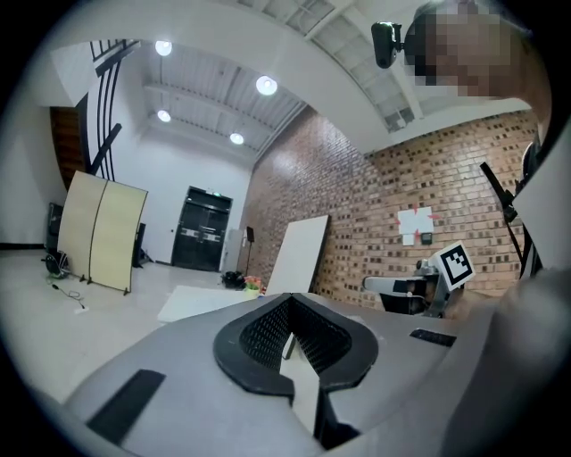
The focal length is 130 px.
Q1. Find which of the table at (198, 303) and the spot at (206, 170) lies farther from the camera. Return JSON.
A1. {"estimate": "spot at (206, 170)"}

Q2. Estimate how far from the lens the spot at (330, 145) is. Use metres. A rough figure will do. Return JSON.
A2. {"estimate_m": 2.1}

Q3. Tell me how far into the scene the spot at (368, 211) sits, measured from the camera. Use metres. A rough figure will do. Return JSON.
A3. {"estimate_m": 1.3}

Q4. Which is more close to camera, the spot at (334, 234) or the spot at (276, 143)? Return JSON.
A4. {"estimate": "spot at (334, 234)"}

Q5. For this image, determine the depth of the spot at (273, 293). Use metres. A rough figure will do. Return JSON.
A5. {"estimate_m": 1.9}

Q6. how far away is the spot at (381, 132) from the camera in this shot
Use metres. A rough figure will do. Return JSON.
A6. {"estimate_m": 1.1}

Q7. How far does the spot at (273, 293) sit from the table at (198, 303) in metres? A rough figure will do. Return JSON.
A7. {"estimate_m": 1.3}

Q8. I'm wondering how far the spot at (330, 145) is from the spot at (368, 211). Use metres. A rough figure will do. Return JSON.
A8. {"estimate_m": 1.5}

